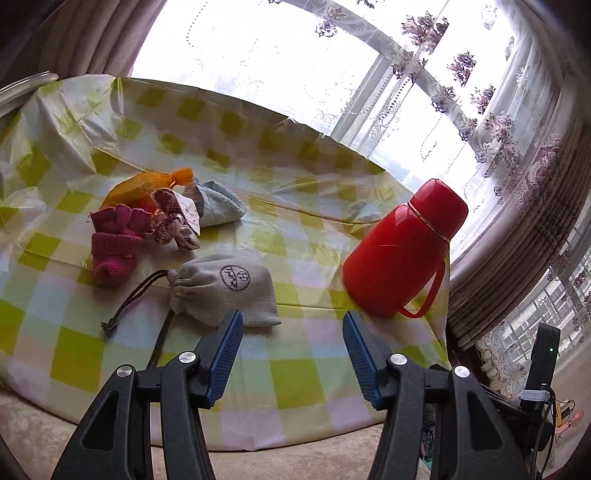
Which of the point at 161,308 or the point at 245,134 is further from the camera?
the point at 245,134

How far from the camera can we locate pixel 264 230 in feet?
1.26

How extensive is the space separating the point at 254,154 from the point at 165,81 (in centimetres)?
31.4

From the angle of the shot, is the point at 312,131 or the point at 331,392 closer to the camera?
the point at 331,392

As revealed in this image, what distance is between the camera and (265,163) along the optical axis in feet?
1.73

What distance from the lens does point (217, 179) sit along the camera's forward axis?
1.429 ft

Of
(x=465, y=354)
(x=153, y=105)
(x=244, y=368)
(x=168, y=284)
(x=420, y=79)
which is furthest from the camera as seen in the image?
(x=465, y=354)

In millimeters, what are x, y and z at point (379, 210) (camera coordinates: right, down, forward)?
(229, -114, 550)

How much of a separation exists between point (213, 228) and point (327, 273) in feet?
0.65

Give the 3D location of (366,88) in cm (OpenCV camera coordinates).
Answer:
(24.3, -54.1, 56.5)

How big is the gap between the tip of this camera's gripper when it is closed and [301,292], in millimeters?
188

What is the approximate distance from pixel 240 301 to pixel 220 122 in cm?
44.3

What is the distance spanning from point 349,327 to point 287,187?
46.2 centimetres

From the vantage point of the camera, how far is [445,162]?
717mm

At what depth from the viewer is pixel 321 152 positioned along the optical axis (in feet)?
1.85

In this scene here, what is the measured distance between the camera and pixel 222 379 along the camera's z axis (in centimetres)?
7.8

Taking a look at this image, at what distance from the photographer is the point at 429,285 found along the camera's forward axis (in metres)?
0.42

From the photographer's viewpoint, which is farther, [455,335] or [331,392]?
[455,335]

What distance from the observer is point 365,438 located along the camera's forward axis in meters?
0.17

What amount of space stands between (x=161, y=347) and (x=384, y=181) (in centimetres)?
65.1

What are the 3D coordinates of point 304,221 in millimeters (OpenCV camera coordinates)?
(29, -70, 475)

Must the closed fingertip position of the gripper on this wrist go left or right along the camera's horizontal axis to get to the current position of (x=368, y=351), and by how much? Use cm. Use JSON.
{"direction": "right", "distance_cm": 3.1}

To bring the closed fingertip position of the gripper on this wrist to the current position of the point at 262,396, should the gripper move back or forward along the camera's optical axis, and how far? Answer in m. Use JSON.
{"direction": "forward", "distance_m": 0.055}

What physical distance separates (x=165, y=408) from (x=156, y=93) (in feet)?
1.97

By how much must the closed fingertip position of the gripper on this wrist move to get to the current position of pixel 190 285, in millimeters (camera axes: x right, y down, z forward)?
(-96, -5, 72)

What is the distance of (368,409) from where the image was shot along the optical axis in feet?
0.70

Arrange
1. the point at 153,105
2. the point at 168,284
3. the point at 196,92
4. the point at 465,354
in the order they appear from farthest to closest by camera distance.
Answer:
the point at 465,354
the point at 196,92
the point at 153,105
the point at 168,284
